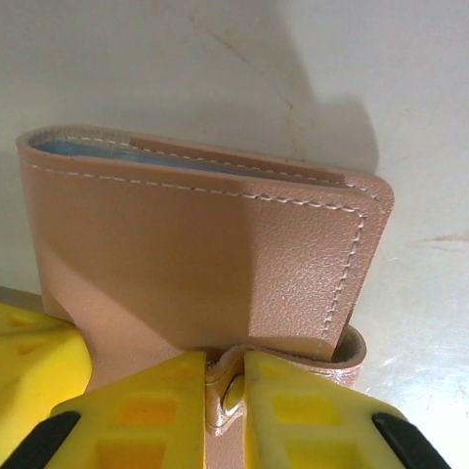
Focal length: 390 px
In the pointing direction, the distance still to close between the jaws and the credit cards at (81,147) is 0.014 m.
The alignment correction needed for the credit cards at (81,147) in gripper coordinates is 0.032 m to the left and 0.052 m up.
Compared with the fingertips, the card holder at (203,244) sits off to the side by 0.005 m to the left.
